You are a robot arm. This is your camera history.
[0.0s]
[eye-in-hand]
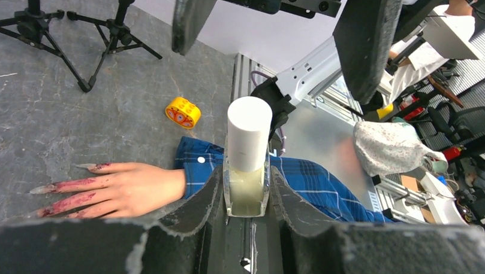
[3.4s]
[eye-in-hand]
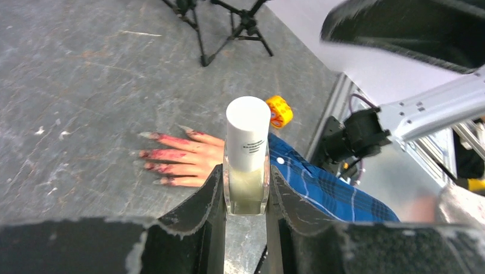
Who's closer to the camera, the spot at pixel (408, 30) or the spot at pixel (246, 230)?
The spot at pixel (408, 30).
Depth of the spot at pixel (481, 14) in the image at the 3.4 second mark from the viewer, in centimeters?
10.0 centimetres.
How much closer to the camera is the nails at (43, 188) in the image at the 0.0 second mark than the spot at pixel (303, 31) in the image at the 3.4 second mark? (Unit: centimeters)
39.9 centimetres.
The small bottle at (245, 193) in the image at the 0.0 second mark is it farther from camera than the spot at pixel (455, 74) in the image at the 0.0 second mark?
No.
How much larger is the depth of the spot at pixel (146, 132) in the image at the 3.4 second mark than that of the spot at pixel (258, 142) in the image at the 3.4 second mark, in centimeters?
29.2 centimetres.
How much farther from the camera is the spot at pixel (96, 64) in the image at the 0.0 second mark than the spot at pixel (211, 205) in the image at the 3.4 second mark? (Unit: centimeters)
41.4 centimetres.
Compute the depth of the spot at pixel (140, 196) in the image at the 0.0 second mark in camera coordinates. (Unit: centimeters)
36.8 centimetres.
